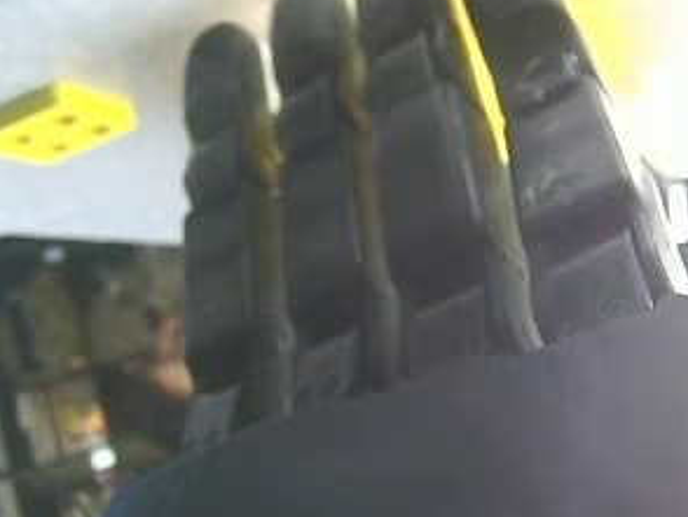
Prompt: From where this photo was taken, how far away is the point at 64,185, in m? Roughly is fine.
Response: 0.31 m

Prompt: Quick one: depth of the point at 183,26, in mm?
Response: 221 mm

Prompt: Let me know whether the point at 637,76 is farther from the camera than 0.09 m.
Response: yep

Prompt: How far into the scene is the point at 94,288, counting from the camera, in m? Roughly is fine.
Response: 0.88 m

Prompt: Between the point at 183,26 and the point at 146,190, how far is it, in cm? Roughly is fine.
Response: 14 cm

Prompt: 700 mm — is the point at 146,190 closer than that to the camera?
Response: yep

